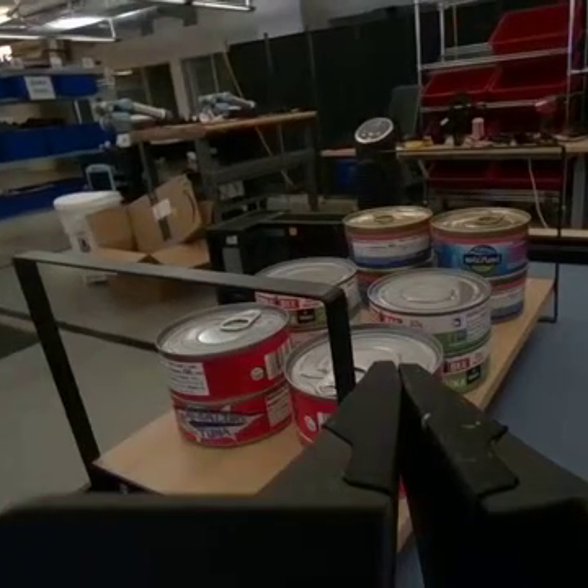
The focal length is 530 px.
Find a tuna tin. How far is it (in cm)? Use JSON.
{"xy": [477, 234], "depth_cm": 43.0}
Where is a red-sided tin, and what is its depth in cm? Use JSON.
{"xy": [224, 348], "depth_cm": 31.0}
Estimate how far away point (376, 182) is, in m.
1.596
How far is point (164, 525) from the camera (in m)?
0.035
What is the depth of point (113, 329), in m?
2.926
